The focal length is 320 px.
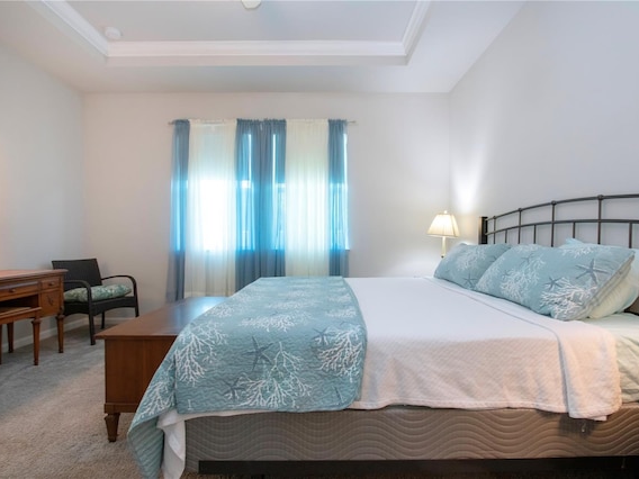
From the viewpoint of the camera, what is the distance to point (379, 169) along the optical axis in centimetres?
377

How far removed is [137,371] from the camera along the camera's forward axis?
5.05 ft

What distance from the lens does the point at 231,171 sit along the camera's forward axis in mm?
3724

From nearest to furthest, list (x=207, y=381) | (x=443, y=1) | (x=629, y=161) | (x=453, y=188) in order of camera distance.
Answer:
1. (x=207, y=381)
2. (x=629, y=161)
3. (x=443, y=1)
4. (x=453, y=188)

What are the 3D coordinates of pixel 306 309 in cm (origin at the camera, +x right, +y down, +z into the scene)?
(-6, 33, 151)

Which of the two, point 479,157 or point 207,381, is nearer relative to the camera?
point 207,381

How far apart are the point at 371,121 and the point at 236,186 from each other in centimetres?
173

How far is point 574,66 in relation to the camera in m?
1.86

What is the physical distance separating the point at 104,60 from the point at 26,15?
0.69 meters

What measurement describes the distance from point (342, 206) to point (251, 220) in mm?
1052

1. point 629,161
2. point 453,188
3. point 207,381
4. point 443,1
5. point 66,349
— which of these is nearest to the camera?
point 207,381

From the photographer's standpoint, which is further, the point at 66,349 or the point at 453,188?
the point at 453,188

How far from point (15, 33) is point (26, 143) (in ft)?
3.02

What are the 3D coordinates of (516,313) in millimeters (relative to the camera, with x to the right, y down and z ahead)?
(867, 324, 1407)

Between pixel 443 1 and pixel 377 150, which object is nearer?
pixel 443 1

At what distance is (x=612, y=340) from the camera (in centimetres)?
114

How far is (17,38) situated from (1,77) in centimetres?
36

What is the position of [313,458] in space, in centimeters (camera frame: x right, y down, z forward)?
(-2, 80, 118)

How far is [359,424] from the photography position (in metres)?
1.17

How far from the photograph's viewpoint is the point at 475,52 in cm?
289

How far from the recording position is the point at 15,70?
295 centimetres

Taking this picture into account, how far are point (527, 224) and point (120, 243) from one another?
412cm

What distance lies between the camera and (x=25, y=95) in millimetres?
3062
